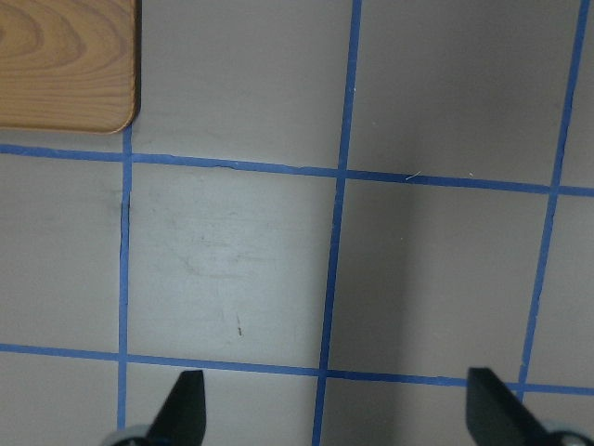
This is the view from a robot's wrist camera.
Input: How much distance separates the camera from the surface at (19,341), in inches?
Output: around 20.2 in
Input: the depth at the surface at (95,367), in inches?
Output: around 20.3 in
Input: How far apart are the surface at (129,62) and the surface at (95,367) in real space, point to point, in inches?
Output: around 14.1 in
Input: Between the surface at (280,260) and the surface at (30,347), what's the distance, in inches?
Output: around 12.6 in
Input: If I'm looking through this camera, how far away is the surface at (30,347), in inches?
Output: around 20.2 in
Input: depth from camera for the surface at (451,49)
Report lengths in inches.
Output: around 18.3 in
Input: what is distance between the surface at (201,357) and the surface at (19,341)
Report lengths in inches.
Output: around 8.6 in
